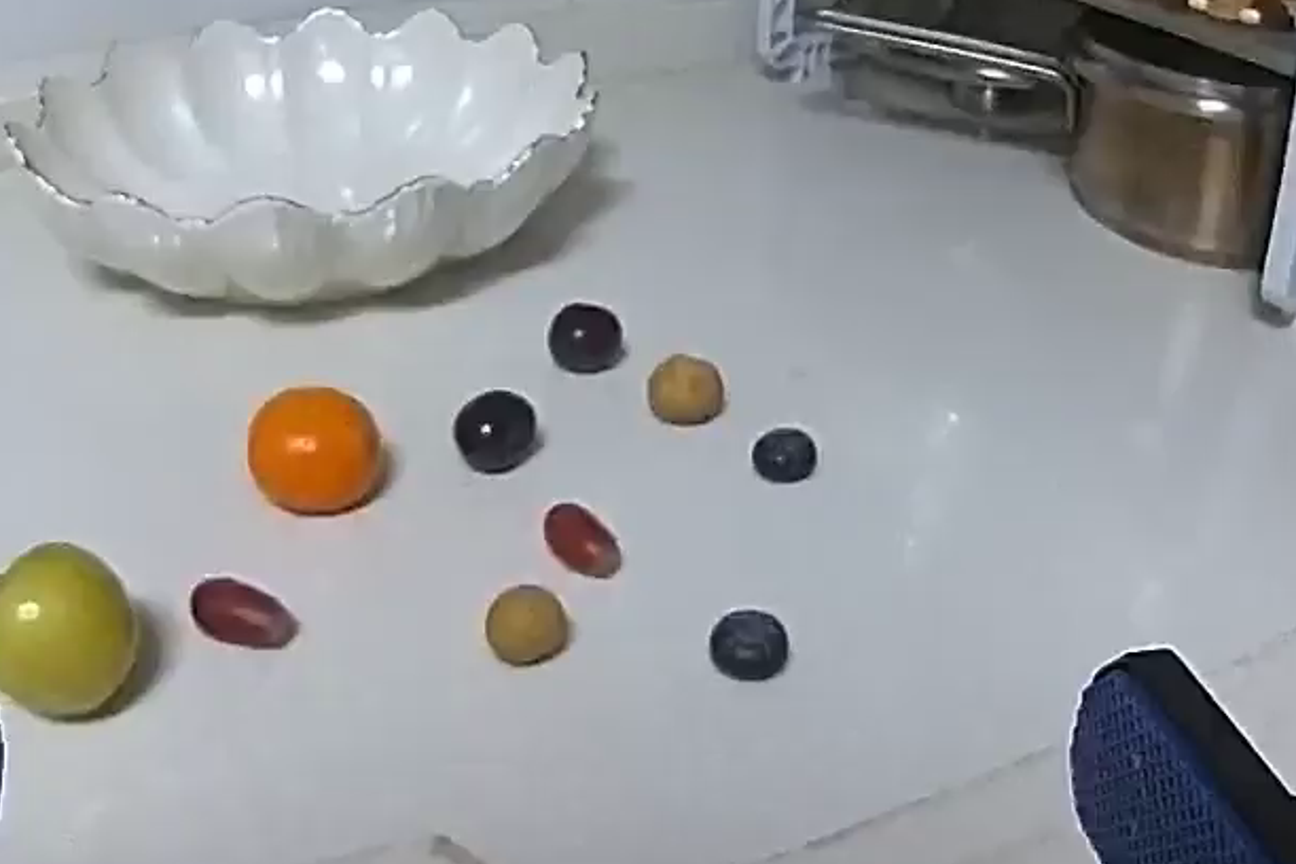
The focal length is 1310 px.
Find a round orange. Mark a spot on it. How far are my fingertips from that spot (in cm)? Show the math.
Where the fingertips would meet: pixel (546, 627), depth ≈ 12.9 cm
Round orange: pixel (312, 441), depth ≈ 42.2 cm
Ahead = object depth - fingertip depth = 42.2 - 12.9 = 29.3 cm
Right of the fingertips ≈ -7.4 cm
Down from the fingertips ≈ 2.1 cm
Distance = sqrt(ahead^2 + right^2 + down^2) = sqrt(29.3^2 + (-7.4)^2 + 2.1^2) = 30.3 cm
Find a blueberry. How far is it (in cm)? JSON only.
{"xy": [748, 642], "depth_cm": 35.3}
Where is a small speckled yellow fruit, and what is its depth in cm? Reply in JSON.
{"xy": [54, 632], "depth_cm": 32.6}
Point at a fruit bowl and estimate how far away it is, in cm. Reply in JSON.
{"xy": [229, 164], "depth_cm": 69.5}
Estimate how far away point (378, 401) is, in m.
0.496
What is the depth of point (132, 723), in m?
0.342
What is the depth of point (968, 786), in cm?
31.3
